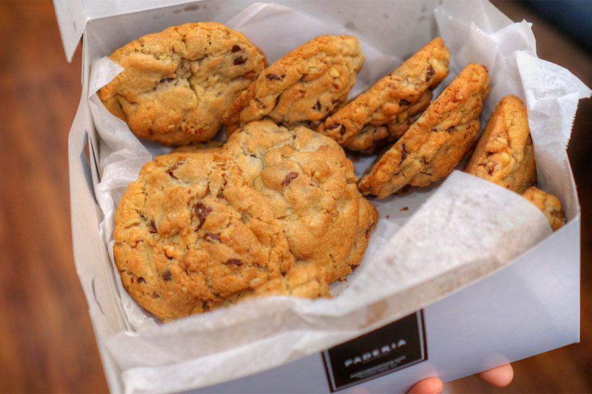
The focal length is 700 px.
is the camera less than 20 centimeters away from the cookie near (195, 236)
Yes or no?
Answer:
No.
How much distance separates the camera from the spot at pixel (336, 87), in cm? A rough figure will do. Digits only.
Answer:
42
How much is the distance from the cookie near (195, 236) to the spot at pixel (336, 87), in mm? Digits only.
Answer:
125
